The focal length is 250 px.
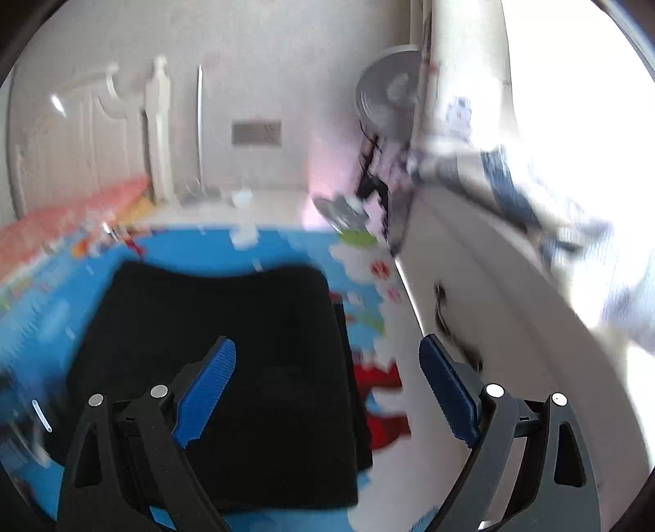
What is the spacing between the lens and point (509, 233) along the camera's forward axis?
0.545ft

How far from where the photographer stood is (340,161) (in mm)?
831

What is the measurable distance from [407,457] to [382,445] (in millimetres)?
27

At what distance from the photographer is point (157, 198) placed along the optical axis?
2.598 feet

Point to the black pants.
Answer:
[280,382]

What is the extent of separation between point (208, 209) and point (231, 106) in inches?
15.36

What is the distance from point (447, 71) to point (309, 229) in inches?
17.87

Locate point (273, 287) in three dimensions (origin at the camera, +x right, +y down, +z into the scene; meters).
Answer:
(-0.056, 0.016, 0.248)

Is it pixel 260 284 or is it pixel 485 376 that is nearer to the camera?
pixel 485 376

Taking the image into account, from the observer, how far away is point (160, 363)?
0.602 feet

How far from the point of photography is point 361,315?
1.085ft

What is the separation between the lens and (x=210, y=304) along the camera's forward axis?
9.23 inches

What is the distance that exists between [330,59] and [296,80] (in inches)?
5.51

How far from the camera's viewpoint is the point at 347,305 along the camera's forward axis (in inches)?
13.59

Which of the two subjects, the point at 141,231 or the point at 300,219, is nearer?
the point at 141,231

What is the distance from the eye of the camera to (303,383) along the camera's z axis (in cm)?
18.4

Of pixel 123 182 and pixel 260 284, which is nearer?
pixel 260 284

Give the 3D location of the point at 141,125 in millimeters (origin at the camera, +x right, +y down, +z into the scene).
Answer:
(-718, -560, 633)
